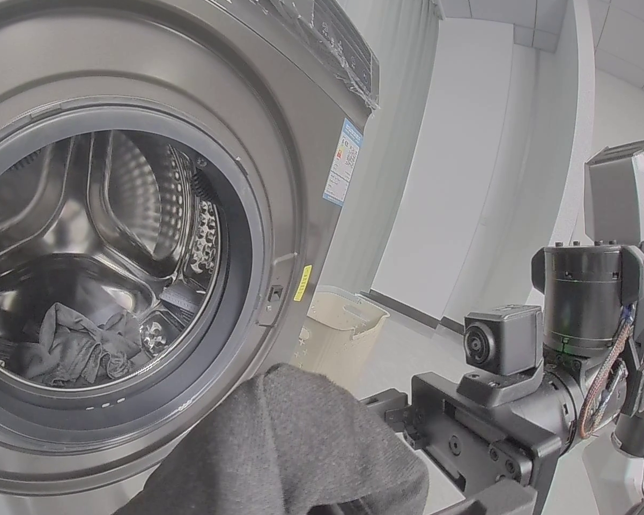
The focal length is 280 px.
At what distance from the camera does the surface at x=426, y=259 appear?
91.7 inches.

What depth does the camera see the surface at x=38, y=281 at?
It's about 11.9 inches away.

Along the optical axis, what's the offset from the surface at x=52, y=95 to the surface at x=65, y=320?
6.8 inches farther.

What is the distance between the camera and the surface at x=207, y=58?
About 7.4 inches.

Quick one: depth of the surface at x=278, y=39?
8.9 inches from the camera.

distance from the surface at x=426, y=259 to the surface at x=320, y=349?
I get 74.4 inches.

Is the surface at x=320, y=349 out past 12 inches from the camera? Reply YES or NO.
YES

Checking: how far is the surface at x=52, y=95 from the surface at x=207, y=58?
~4.8 inches

